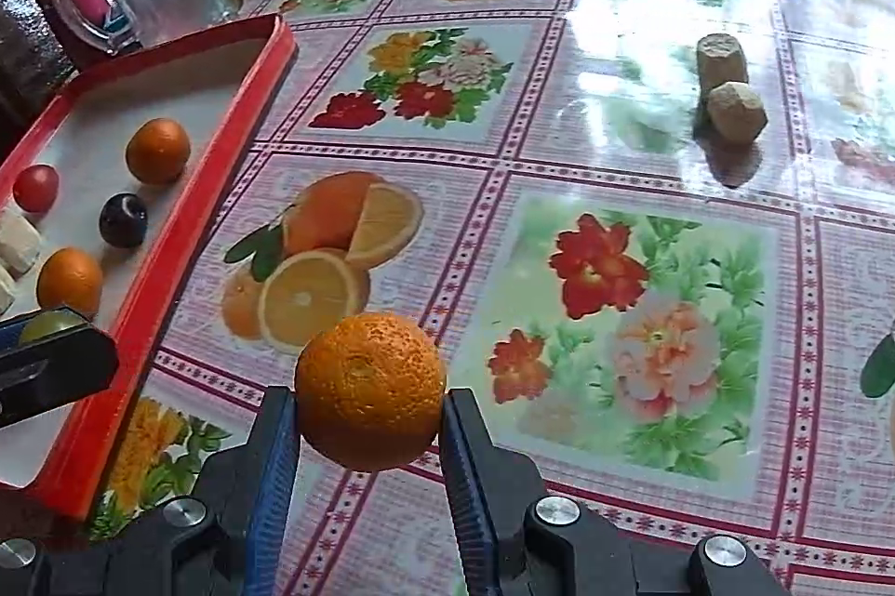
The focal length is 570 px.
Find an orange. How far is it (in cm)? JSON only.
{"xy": [373, 381], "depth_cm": 11.0}
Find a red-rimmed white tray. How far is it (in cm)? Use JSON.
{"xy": [212, 79], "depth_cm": 35.6}
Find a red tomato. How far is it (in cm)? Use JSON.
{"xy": [36, 184], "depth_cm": 32.4}
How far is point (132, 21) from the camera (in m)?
0.392
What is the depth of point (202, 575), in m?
0.069
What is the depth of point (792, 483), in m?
0.115
